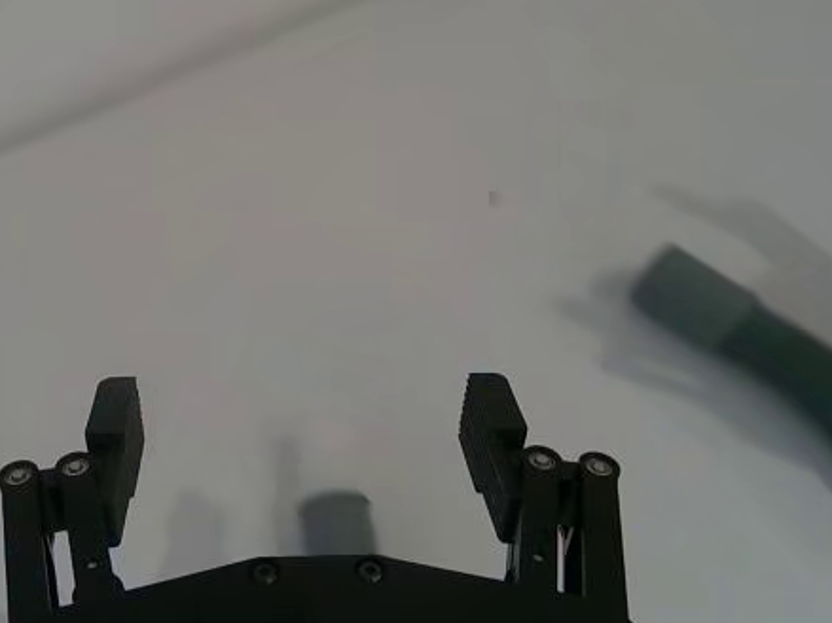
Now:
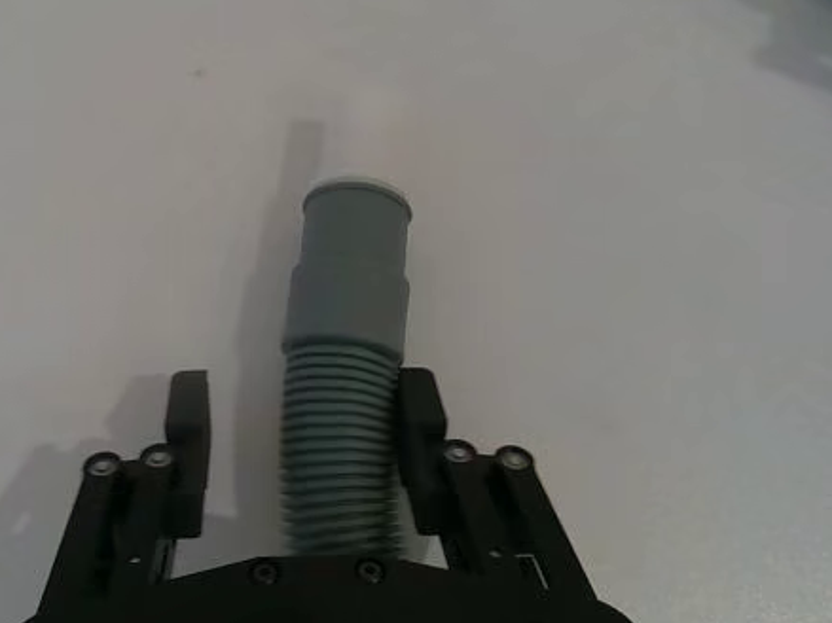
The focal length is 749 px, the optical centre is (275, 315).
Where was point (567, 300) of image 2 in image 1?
[492, 561]
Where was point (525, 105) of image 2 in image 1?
[447, 418]
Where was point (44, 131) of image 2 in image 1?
hidden
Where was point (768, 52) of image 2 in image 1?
[610, 359]
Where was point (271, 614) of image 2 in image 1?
on the gripper
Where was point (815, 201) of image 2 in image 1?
[657, 467]
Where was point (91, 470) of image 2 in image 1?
on the gripper
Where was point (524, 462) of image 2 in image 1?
on the gripper
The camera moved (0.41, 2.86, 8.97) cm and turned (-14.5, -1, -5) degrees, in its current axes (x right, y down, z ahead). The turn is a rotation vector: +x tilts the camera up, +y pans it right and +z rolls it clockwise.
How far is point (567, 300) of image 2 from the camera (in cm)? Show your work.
Match in image 1: (492, 561)
Lens distortion: small
Corrected for the turn = (492, 561) rotated by (14.5, 1, 5) degrees = (482, 381)
Shift in x = 482 - 567 = -85 px
Pixels from centre = 482 - 275 = 207 px
Depth = (focal length · move right - pixels from centre · move ahead) / shift = (749 · 0.41 - 207 · 8.97) / (-85) = (307.09 - 1856.79) / (-85) = -1549.7 / (-85) = 18.2 cm
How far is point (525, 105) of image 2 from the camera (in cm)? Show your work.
Match in image 1: (447, 418)
Lens distortion: small
Corrected for the turn = (447, 418) rotated by (14.5, 1, 5) degrees = (459, 243)
Shift in y = 243 - 105 = 138 px
Pixels from centre = 243 - 315 = -72 px
Depth = (focal length · move down - pixels from centre · move ahead) / shift = (749 · 2.86 - (-72) · 8.97) / 138 = (2142.14 - (-645.84)) / 138 = 2787.98 / 138 = 20.2 cm
